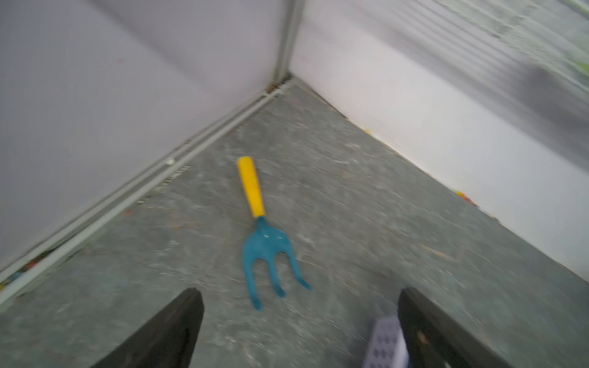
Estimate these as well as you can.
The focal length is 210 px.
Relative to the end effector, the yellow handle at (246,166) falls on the left.
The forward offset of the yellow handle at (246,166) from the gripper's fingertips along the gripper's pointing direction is 9.8 inches.
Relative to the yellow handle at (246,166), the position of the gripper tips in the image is lower.
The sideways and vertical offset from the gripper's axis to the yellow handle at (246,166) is 3.2 inches to the left and 1.7 inches down.
